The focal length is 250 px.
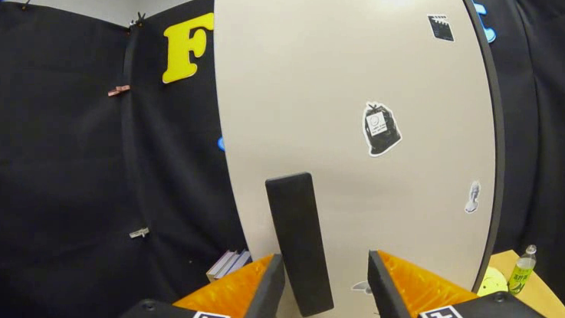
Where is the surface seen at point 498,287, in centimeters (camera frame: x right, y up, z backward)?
(54.9, -41.5, -38.9)

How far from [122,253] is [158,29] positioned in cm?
114.0

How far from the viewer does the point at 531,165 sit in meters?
0.623

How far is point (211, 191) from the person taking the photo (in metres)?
0.926

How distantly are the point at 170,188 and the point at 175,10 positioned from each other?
2.980 feet

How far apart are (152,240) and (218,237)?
0.343 m

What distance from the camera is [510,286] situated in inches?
14.71

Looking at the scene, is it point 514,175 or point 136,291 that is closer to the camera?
point 514,175

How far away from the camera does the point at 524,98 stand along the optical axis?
0.595 meters

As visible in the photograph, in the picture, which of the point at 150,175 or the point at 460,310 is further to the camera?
the point at 150,175

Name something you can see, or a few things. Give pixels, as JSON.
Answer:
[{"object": "dark upright bar handle", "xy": [300, 244]}, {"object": "tall cream-white shoe cabinet door", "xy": [347, 94]}, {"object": "small green bottle", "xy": [522, 270]}]

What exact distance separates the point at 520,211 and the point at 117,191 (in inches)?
67.34

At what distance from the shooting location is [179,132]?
929 millimetres

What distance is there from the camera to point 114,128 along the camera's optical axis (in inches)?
35.75

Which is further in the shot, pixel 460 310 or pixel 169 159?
pixel 169 159

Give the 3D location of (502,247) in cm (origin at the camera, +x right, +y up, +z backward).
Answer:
(95.8, -48.6, -73.2)

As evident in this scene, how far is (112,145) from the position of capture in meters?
0.900

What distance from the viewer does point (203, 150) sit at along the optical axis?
0.920m
